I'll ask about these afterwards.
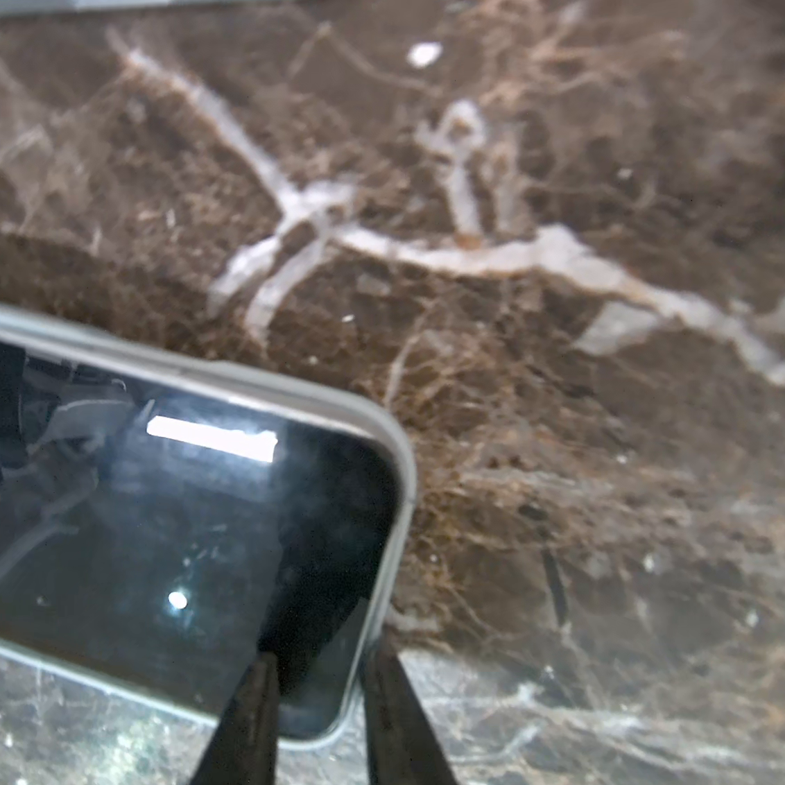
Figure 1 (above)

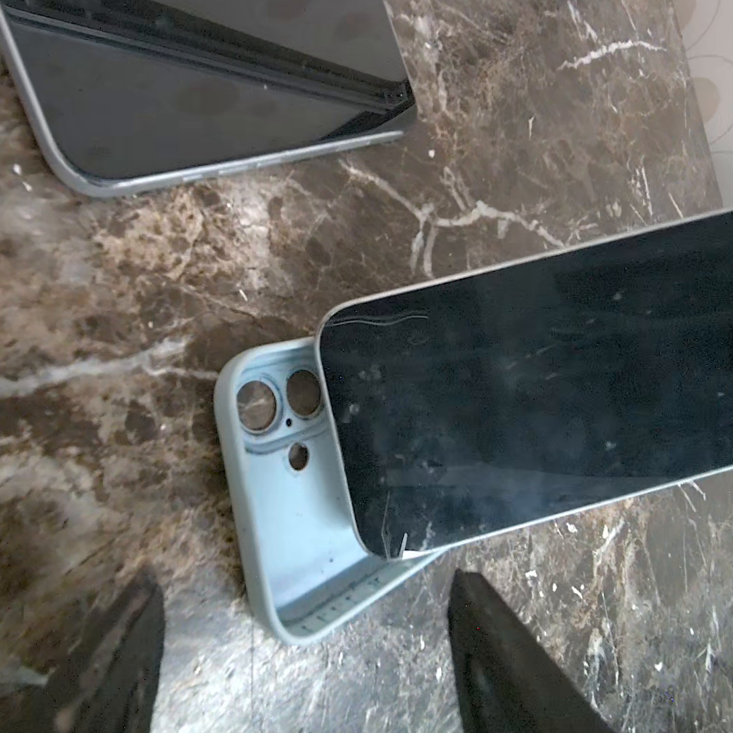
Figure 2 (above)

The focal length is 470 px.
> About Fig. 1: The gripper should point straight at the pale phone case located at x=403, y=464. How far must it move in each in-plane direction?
0.02m to the right and 0.04m up.
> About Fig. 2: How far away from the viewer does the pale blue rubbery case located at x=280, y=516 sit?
0.14m.
